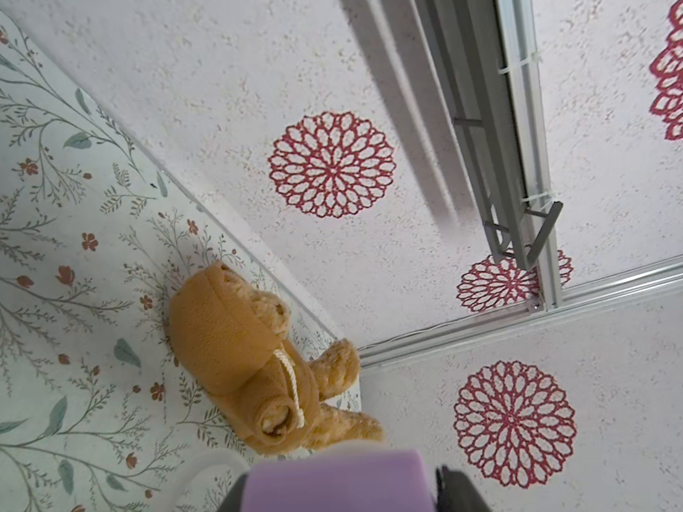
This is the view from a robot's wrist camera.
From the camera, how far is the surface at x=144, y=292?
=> 414 millimetres
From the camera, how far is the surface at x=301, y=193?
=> 581 millimetres
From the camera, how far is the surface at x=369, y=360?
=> 915 millimetres
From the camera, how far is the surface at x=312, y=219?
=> 619 millimetres
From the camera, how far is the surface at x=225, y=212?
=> 585 millimetres
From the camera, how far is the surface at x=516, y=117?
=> 460 millimetres
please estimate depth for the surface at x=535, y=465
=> 689 millimetres
